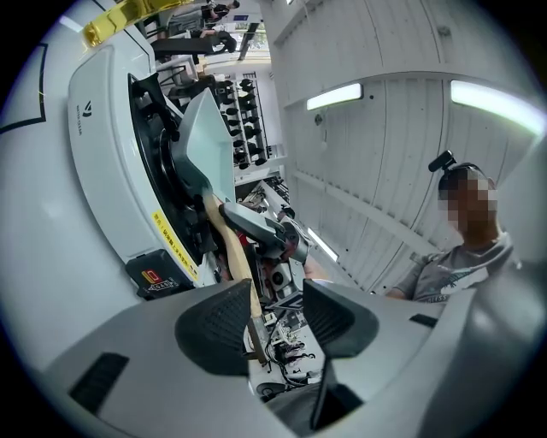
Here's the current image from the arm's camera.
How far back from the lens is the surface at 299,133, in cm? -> 296.8 cm.
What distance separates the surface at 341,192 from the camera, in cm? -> 234.3 cm.
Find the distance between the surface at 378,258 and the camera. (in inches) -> 77.3 in.
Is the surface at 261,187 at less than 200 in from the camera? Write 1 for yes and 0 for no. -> 0
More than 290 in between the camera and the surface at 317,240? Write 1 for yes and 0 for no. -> 0
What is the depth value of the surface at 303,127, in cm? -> 271.0 cm.
